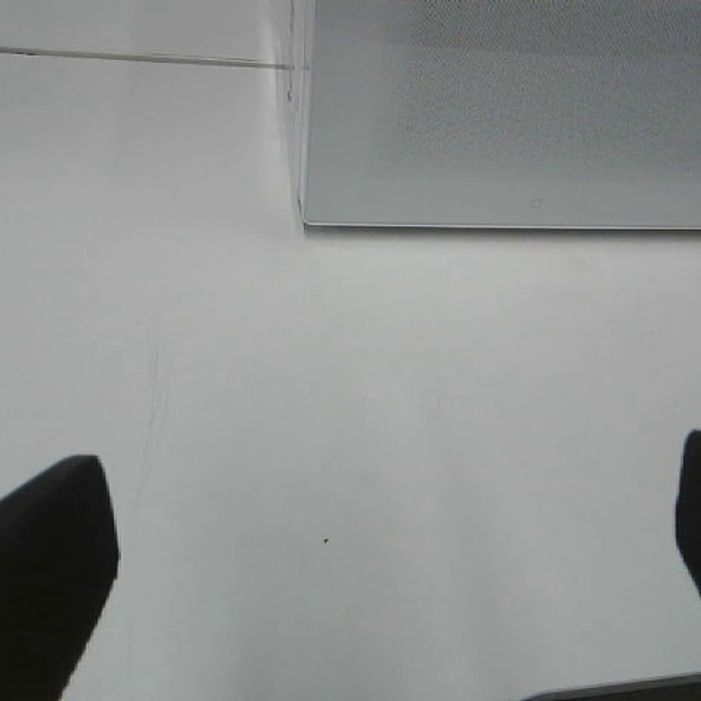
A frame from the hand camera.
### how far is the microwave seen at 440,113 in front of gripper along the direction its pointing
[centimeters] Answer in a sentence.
Along where the gripper points, the separation between its tips and the microwave seen at 440,113 is 36.5 centimeters.

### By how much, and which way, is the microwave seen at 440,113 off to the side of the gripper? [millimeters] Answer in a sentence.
Seen from the wrist camera, the microwave seen at 440,113 is offset from the fingertips by 30 millimeters right.

